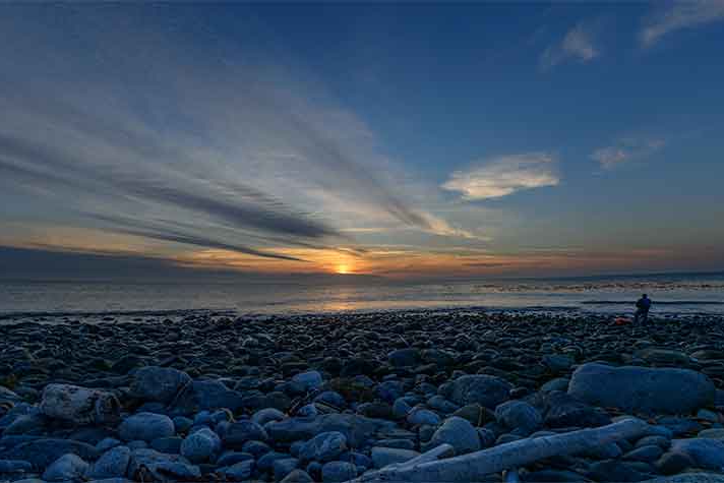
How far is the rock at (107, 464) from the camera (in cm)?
374.0
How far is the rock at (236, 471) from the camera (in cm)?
380.3
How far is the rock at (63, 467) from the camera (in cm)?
369.4
